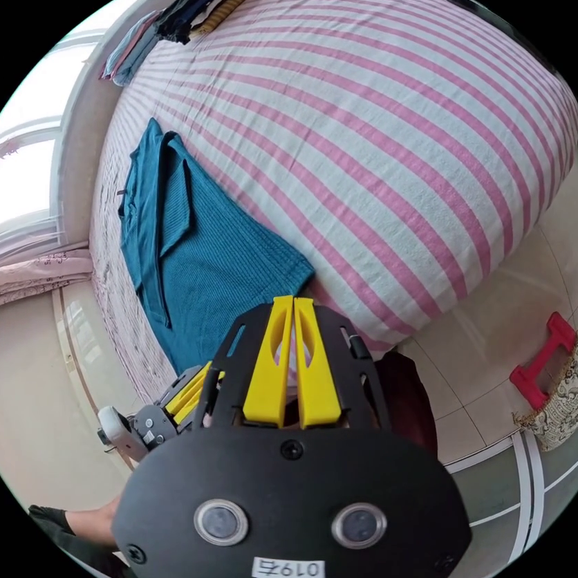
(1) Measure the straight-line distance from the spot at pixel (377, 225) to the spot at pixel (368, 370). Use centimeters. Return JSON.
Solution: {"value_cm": 12.0}
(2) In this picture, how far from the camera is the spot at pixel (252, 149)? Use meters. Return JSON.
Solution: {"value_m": 0.204}
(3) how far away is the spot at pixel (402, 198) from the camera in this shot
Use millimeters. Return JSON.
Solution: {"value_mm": 128}
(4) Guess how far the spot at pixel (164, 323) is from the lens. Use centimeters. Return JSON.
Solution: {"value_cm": 45.6}
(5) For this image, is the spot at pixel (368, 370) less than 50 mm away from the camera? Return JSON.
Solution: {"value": false}
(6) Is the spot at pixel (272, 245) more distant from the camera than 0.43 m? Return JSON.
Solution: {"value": false}
